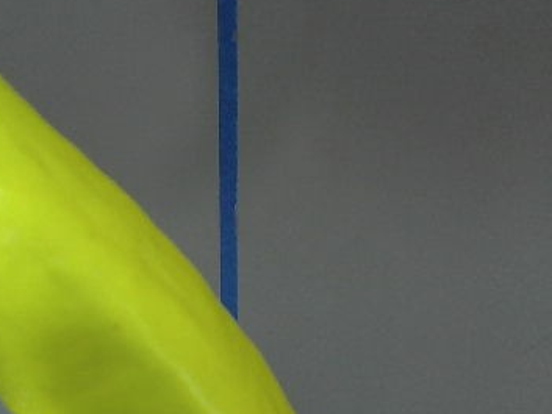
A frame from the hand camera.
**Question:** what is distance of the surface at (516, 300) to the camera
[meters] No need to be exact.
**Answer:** Estimated at 0.34 m.

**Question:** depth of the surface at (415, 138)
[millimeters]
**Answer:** I'd estimate 336 mm.

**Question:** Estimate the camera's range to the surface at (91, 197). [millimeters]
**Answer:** Depth: 111 mm.

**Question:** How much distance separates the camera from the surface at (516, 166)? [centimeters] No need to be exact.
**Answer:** It's about 33 cm away.

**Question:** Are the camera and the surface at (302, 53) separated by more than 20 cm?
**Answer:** Yes

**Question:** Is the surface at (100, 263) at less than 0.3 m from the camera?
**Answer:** Yes

